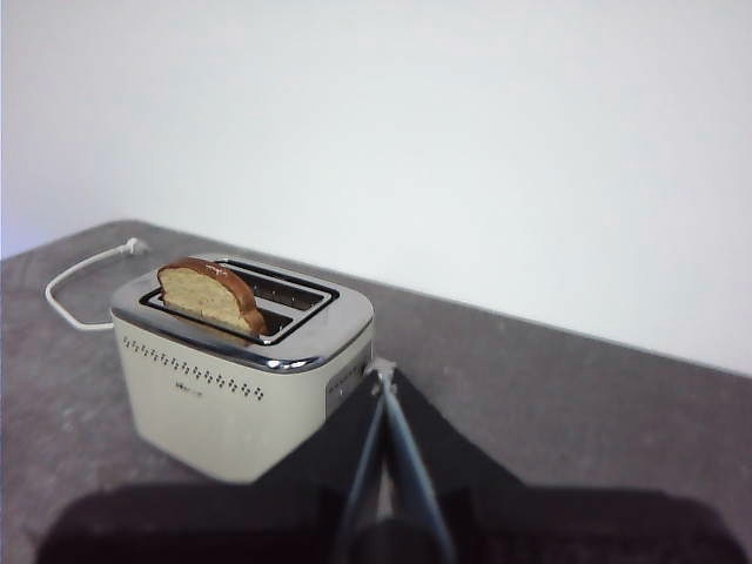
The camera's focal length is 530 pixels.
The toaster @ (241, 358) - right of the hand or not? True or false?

false

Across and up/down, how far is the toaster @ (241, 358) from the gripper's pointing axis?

Go 12.0 centimetres to the left and 14.9 centimetres down.

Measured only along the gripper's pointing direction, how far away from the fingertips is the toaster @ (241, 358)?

About 28.4 centimetres, forward only.

